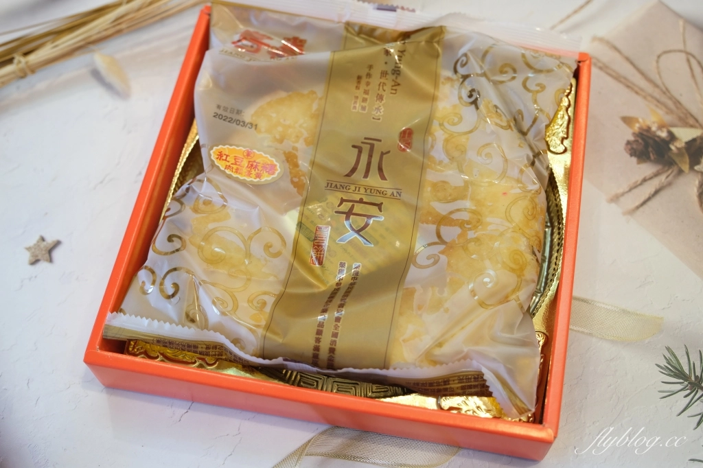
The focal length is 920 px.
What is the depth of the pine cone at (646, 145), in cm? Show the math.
Opposite edges: (626, 140), (674, 140)
Actual span ≈ 3.0 cm
Span in pixels = 674 - 626 = 48 px
Distance = focal length · actual span / span in pixels = 920 · 3.0 / 48 = 57.5 cm
